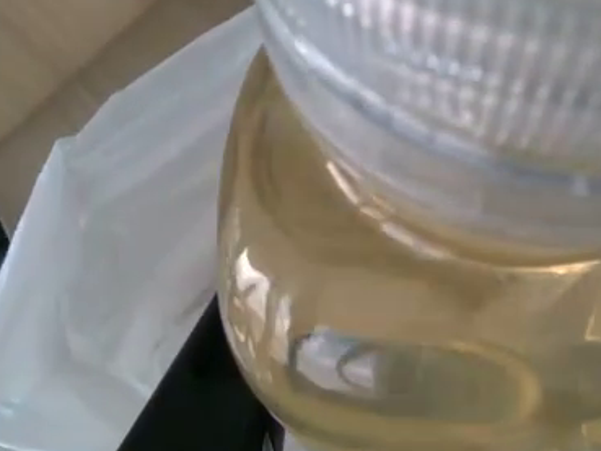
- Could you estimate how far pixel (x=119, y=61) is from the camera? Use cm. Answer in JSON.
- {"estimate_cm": 58.2}
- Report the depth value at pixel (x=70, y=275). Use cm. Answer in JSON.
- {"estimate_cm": 26.9}
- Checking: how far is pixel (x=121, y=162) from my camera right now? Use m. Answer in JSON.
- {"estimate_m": 0.260}
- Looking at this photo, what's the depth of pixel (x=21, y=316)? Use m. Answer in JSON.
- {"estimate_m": 0.253}
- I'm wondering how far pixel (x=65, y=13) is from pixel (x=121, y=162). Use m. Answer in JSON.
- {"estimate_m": 0.391}
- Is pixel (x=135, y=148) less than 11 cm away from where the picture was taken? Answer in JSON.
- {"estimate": false}
